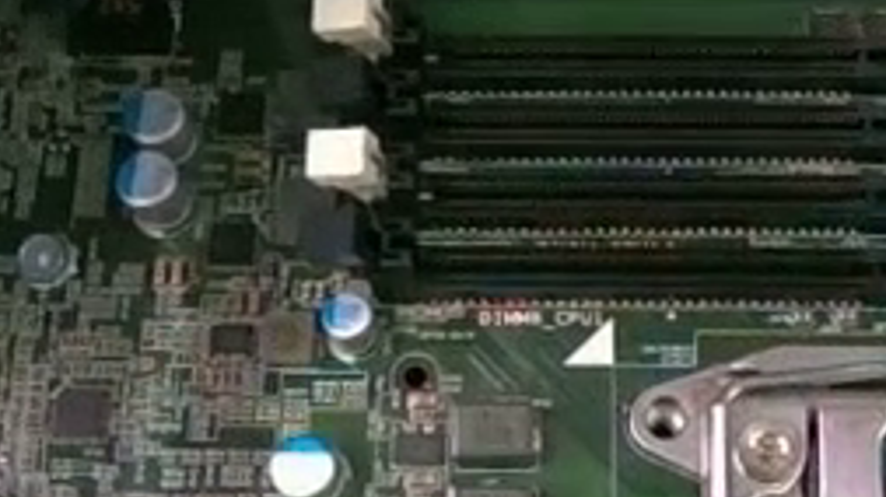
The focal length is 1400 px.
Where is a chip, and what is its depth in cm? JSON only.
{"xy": [495, 432], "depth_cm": 17.1}
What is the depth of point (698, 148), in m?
0.186
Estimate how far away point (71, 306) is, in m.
0.182
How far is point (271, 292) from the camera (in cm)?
18.3
